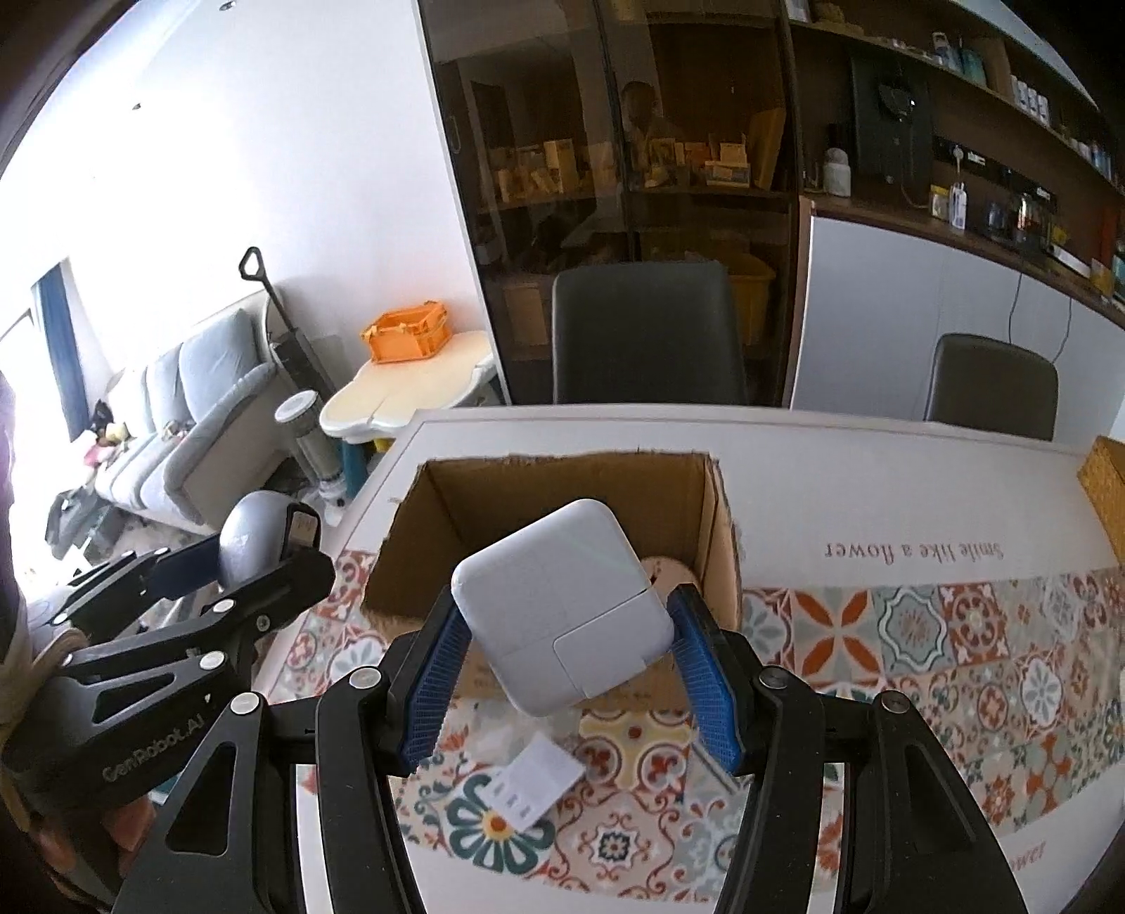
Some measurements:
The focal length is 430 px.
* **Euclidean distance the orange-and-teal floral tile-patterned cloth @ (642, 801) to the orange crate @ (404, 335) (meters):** 1.485
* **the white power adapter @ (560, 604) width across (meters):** 0.040
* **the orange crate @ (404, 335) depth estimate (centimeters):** 137.2
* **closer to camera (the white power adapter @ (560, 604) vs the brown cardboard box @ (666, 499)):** white power adapter
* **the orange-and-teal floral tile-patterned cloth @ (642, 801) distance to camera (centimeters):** 26.3
